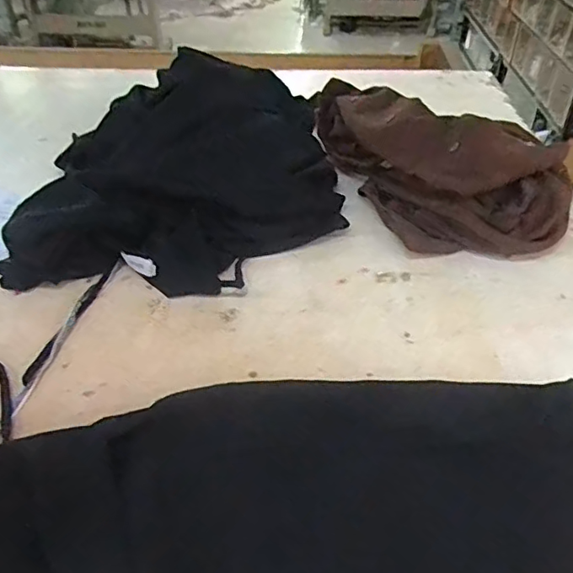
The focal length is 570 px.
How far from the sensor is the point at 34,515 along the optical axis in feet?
1.314

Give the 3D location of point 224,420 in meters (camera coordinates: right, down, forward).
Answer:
(-0.051, 0.111, 0.468)

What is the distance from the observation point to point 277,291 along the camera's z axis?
0.633 metres

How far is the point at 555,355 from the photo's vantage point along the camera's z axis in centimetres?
55.7

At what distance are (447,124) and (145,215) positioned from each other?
0.390 metres

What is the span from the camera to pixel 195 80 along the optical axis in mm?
804

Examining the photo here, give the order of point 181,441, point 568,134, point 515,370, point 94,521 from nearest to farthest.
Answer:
point 94,521 < point 181,441 < point 515,370 < point 568,134

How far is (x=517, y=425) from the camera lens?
464 mm

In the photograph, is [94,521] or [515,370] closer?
[94,521]

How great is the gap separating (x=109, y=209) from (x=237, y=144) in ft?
0.642

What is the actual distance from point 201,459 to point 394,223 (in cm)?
41.3

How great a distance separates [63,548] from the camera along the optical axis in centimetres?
38.7

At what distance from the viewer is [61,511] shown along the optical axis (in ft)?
1.323

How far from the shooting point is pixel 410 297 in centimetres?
61.8

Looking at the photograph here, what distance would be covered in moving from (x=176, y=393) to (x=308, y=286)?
0.206 metres

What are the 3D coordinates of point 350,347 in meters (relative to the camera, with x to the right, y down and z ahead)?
(0.064, 0.062, 0.570)

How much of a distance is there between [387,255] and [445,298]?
10.2 cm

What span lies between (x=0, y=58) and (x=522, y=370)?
162.1cm

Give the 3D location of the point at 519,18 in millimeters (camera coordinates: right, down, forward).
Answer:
(1034, -1186, 2528)

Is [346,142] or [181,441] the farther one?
[346,142]

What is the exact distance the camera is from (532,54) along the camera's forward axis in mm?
2373

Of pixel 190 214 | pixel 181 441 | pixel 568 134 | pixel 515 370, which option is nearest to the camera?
pixel 181 441

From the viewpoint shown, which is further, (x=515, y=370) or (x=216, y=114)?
(x=216, y=114)
